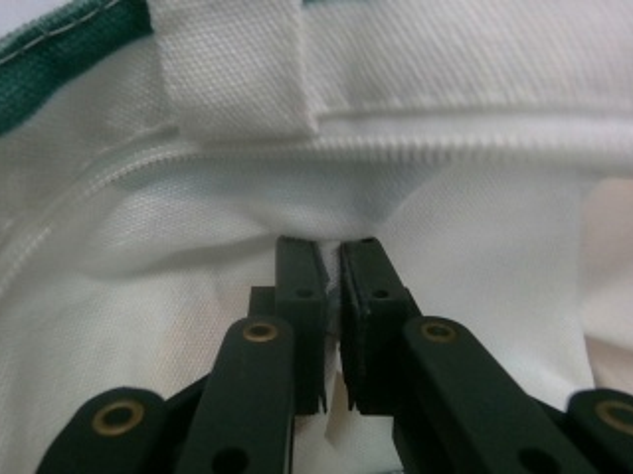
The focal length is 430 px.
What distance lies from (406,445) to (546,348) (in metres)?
0.12

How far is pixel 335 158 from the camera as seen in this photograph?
91 millimetres

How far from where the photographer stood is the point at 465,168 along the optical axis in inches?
4.09

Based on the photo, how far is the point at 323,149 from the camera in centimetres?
8.9

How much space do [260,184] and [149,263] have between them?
38 millimetres

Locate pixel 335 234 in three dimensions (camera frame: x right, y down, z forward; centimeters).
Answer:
(0.5, -0.1, 11.1)

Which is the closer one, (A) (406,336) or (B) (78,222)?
(A) (406,336)

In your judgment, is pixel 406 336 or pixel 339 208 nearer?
pixel 406 336

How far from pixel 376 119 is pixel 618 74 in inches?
1.82

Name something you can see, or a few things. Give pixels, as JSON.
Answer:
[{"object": "dark green trim band", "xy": [44, 60]}]

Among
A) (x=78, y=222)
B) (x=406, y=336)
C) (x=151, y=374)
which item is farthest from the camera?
(x=151, y=374)

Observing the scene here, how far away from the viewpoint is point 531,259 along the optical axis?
5.43 inches

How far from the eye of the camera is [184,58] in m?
0.08

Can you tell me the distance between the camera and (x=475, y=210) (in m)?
0.12

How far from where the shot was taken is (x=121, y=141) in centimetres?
9.2

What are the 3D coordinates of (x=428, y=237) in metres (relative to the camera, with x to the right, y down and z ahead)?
(0.031, 0.000, 0.123)

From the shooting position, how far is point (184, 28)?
0.268 ft

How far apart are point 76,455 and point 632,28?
4.60 inches
